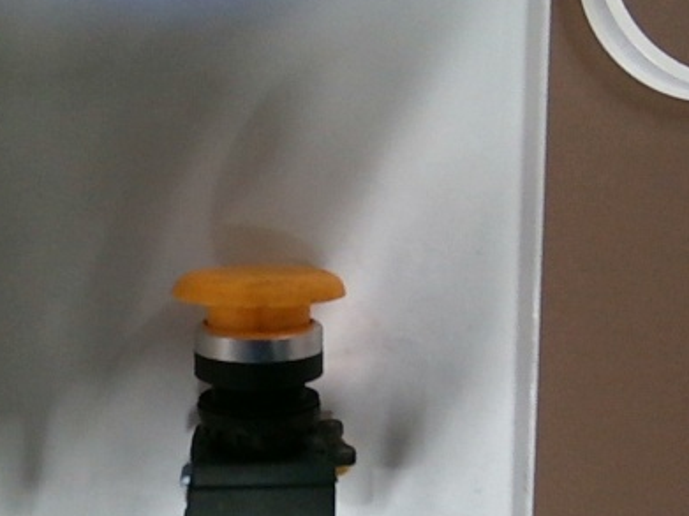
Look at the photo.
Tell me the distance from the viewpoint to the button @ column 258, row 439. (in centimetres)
about 15 centimetres
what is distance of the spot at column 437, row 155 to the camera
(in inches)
about 7 inches
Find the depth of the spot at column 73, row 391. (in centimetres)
about 16 centimetres
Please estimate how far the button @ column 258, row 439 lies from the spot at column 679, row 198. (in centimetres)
about 35 centimetres
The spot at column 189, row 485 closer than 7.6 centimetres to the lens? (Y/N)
N
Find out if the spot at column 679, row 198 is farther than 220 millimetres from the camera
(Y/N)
Y
